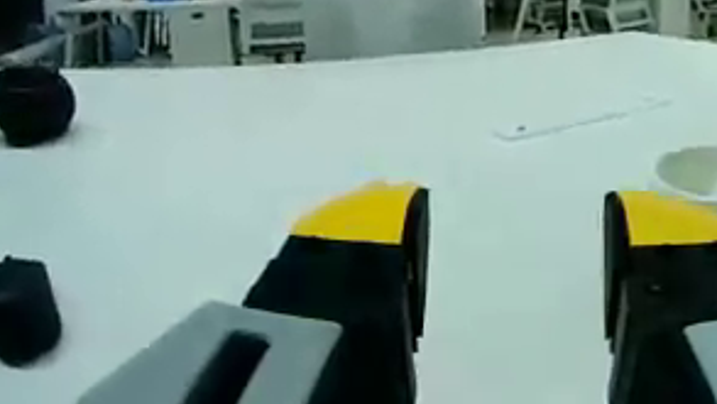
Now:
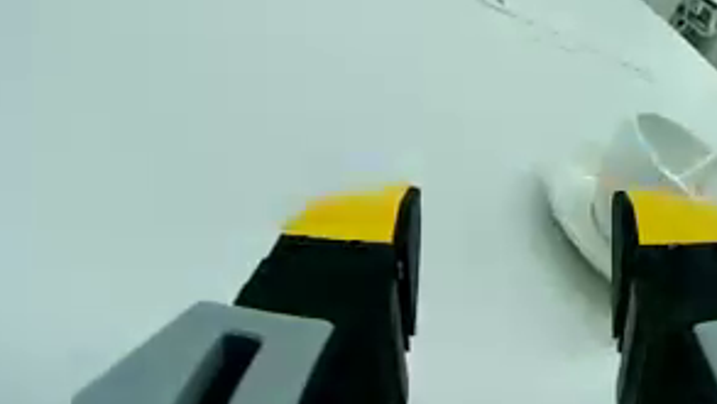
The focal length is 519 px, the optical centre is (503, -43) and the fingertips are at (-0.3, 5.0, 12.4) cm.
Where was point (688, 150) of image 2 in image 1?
[712, 162]
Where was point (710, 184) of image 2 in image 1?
out of view
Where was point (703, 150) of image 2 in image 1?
out of view
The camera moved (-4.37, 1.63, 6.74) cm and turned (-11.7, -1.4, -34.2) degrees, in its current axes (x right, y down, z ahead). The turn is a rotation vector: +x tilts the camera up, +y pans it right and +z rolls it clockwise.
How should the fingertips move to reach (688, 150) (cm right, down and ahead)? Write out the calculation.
Match in image 1: (712, 162)
Lens distortion: too large to triangulate
Depth by eye: about 30.2 cm
Right of the camera: about 11.9 cm
Down from the camera: about 12.4 cm
Offset = (right, down, depth) - fingertips = (11.9, 12.4, 30.2) - (-0.3, 5.0, 12.4) = (12.2, 7.4, 17.8) cm
Is that point where the fingertips would close? no
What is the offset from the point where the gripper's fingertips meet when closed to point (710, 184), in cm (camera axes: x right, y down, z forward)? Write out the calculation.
Match in image 1: out of view, so can't triangulate
Depth by eye: about 29.2 cm
Right of the camera: about 13.3 cm
Down from the camera: about 14.6 cm
Offset = (right, down, depth) - fingertips = (13.3, 14.6, 29.2) - (-0.3, 5.0, 12.4) = (13.6, 9.6, 16.8) cm
Is that point where the fingertips would close? no
